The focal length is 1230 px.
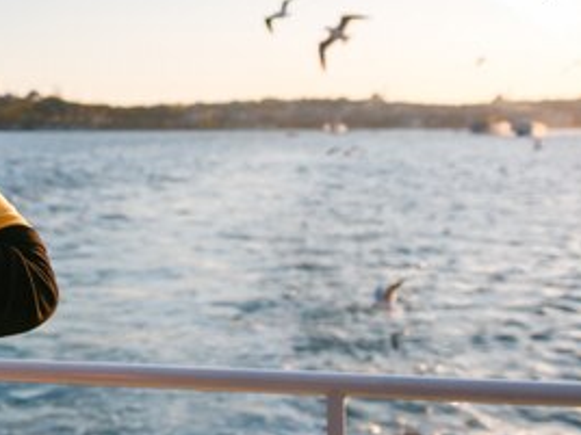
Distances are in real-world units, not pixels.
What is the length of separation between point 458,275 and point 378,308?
6548mm

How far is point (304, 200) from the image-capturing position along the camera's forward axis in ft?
133

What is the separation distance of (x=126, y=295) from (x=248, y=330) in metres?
3.27

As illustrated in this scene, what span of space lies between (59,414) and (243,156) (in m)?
60.4

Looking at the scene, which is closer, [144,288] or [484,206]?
[144,288]

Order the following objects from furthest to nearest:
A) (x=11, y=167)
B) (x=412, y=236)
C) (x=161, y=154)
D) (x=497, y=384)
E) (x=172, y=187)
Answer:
(x=161, y=154)
(x=11, y=167)
(x=172, y=187)
(x=412, y=236)
(x=497, y=384)

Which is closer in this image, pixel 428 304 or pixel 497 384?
pixel 497 384

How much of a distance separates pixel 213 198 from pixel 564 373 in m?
22.6

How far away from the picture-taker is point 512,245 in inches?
1265

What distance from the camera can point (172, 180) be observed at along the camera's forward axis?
147ft

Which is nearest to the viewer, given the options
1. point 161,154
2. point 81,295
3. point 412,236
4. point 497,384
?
point 497,384

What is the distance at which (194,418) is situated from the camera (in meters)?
11.9

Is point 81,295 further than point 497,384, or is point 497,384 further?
point 81,295

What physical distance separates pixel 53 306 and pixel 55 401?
11.5 m

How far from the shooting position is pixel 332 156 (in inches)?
3014

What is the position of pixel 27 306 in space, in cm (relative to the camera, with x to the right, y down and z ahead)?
(-30, 10, 138)

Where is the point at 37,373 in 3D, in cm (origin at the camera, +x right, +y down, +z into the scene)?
(-54, 34, 264)

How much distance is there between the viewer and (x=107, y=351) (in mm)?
15379

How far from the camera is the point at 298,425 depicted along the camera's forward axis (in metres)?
11.8

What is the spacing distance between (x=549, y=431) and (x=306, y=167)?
50.7m

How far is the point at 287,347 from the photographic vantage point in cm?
1613

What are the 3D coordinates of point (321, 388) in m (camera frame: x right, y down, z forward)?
(0.06, 0.36, 2.64)

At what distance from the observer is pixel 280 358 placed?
15496 mm
